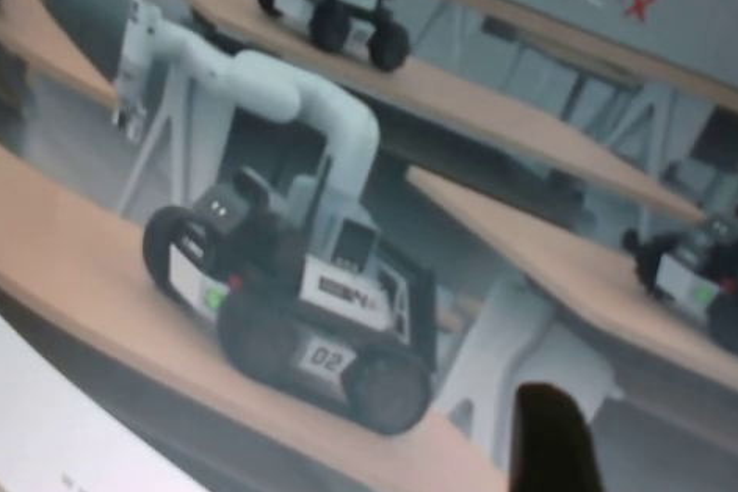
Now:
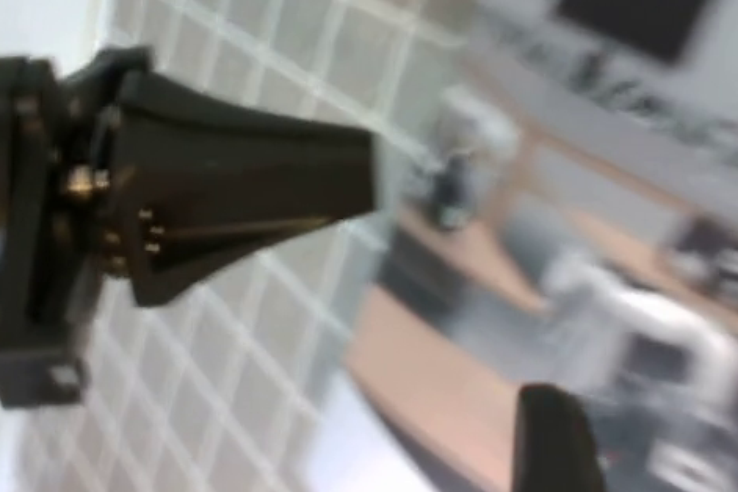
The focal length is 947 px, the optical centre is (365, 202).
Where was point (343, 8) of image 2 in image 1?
out of view
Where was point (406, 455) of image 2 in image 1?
[2, 313]
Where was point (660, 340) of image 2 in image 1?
[277, 120]
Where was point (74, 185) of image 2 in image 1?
out of view
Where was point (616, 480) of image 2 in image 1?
[247, 312]
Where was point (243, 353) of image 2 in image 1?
out of view
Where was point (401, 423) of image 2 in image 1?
out of view
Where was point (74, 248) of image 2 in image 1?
out of view
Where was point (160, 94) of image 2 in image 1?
out of view
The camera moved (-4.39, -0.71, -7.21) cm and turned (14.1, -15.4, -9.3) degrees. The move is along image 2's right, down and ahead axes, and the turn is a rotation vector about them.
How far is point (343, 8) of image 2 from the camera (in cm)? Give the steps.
In image 1: out of view, so can't triangulate
Depth by eye ≈ 36.7 cm
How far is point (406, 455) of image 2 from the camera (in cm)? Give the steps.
In image 1: (2, 313)
Lens distortion: small
Corrected for the turn = (2, 313) rotated by (-14.1, 15.4, 9.3) degrees = (230, 505)
Disparity in x = 230 - 406 = -176 px
Pixels from centre = 230 - 365 = -135 px
Depth = (focal length × move right - pixels from centre × move ahead) / disparity = (947 × (-4.39) - (-135) × (-7.21)) / (-176) = (-4157.33 - 973.35) / (-176) = -5130.68 / (-176) = 29.2 cm
